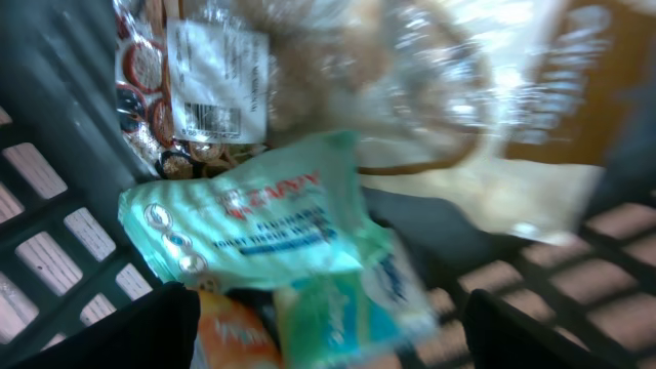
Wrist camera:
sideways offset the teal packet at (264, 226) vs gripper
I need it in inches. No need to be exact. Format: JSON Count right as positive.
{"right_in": -1}
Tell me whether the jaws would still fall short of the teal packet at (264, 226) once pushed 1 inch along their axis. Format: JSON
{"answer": true}
